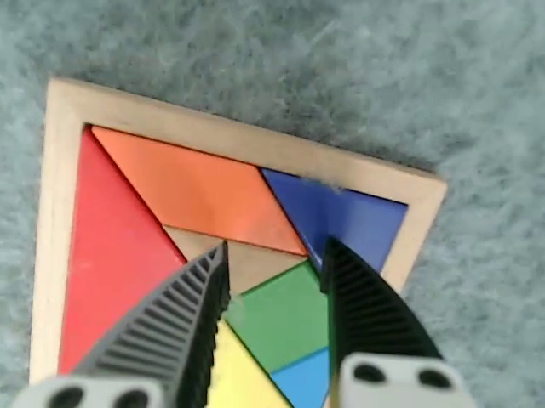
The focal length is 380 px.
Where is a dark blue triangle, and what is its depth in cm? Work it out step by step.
Pixel: (349, 217)
Endpoints: (314, 264), (333, 189)
Size in pixels = √((333 - 314)² + (264 - 189)²) = 77 px
True size ≈ 2.7 cm
Depth = focal length × true size / size in pixels = 380 × 2.7 / 77 = 13.3 cm
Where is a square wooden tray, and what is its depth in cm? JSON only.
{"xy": [229, 131], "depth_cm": 11.2}
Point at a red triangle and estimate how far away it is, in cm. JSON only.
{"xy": [107, 255], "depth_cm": 12.5}
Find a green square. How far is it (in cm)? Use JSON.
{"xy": [281, 319], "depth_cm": 13.6}
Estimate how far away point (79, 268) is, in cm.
12.7
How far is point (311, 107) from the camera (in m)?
0.12
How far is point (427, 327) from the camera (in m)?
0.15
